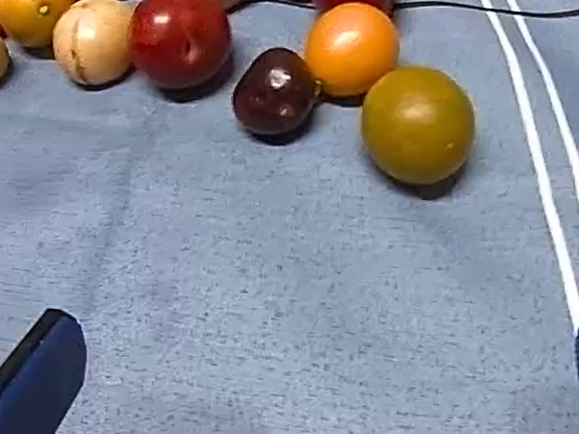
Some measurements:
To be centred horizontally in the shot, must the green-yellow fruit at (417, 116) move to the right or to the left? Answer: left
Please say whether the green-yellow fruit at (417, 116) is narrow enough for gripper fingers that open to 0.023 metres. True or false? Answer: false
